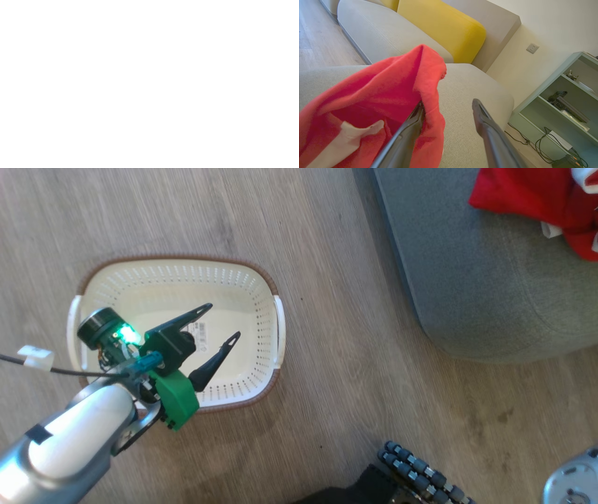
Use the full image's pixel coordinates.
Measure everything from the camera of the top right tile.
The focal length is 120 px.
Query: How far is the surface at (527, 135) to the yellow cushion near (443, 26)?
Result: ~147.2 centimeters
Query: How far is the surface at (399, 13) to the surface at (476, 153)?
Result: ~160.3 centimeters
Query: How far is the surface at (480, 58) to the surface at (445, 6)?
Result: ~60.8 centimeters
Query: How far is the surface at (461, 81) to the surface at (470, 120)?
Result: ~23.2 centimeters
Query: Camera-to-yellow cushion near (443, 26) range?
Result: Depth: 111.5 centimeters.
